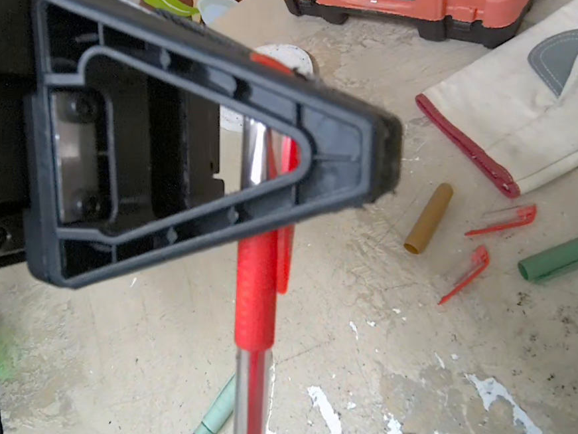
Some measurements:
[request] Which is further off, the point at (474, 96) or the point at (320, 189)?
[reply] point at (474, 96)
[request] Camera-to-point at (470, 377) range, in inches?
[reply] 11.4
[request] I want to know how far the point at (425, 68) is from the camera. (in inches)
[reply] 17.5
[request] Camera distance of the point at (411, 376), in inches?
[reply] 11.7
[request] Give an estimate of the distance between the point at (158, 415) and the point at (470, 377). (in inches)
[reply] 8.5
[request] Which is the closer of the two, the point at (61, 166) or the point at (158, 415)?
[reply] point at (61, 166)
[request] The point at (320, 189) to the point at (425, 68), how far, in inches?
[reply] 15.7
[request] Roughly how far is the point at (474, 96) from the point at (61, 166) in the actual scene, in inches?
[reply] 14.9
